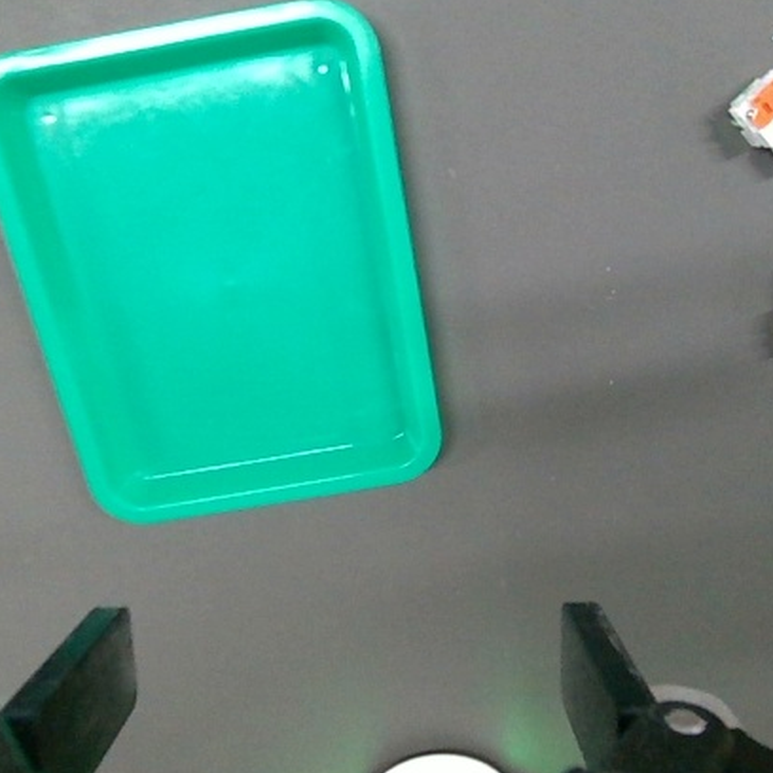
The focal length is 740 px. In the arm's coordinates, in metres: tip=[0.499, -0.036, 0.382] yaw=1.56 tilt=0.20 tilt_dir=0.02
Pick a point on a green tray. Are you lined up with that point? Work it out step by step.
Green tray: at (203, 254)
Spot straight below the gripper: (378, 309)
Error right in the image ≈ -0.123 m
Error up in the image ≈ 0.043 m
Image right, in the arm's axes = (cos(yaw), sin(yaw)) = (cos(1.56), sin(1.56)) = (0.011, 1.000)
Image up, in the arm's axes = (-sin(yaw), cos(yaw)) = (-1.000, 0.011)
Move = error right * image right + error up * image up = -0.123 * (0.011, 1.000) + 0.043 * (-1.000, 0.011) = (-0.044, -0.123) m
Target = tip + move = (0.499, -0.036) + (-0.044, -0.123) = (0.455, -0.159) m
Distance to move = sqrt((-0.044)^2 + (-0.123)^2) = 0.131 m
Lined up (within 0.02 m)? 0.131 >= 0.02, so no
